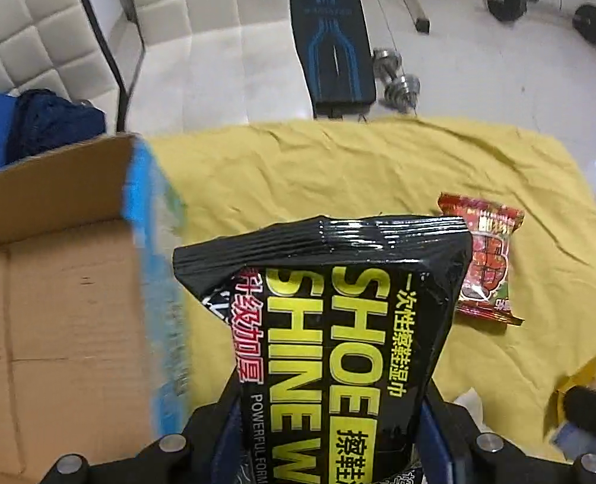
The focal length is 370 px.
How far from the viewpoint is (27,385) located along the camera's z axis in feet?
0.837

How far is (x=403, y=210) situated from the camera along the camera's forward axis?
324 mm

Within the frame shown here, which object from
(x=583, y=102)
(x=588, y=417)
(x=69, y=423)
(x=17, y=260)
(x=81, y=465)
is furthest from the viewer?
(x=583, y=102)

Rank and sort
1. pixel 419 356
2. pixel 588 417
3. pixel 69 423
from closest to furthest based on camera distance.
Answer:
pixel 419 356
pixel 588 417
pixel 69 423

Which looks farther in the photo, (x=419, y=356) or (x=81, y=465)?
(x=419, y=356)

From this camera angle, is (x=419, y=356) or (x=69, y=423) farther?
(x=69, y=423)

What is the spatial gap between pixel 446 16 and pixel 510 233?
1.829 metres

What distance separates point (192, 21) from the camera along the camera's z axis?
2.629 ft

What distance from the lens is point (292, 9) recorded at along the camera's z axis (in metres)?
1.244

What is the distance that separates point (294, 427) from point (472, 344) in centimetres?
24.6

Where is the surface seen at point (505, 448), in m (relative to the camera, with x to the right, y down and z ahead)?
(0.049, 0.048, 0.065)

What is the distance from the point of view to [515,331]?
0.927 feet

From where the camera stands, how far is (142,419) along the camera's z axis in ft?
0.828

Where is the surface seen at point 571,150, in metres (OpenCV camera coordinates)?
(1.213, -0.448, 1.263)

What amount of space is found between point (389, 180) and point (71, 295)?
31.3 centimetres

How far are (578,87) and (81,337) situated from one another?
2291 mm

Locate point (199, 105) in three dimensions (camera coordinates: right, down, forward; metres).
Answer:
(-0.220, -0.304, 0.745)

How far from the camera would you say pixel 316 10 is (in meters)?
1.235

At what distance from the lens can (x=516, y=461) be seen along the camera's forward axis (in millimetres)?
59

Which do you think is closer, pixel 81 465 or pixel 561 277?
pixel 81 465

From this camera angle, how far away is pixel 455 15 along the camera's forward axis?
155.2cm

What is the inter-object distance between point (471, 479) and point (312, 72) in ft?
4.251

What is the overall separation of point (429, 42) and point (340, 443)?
5.853ft
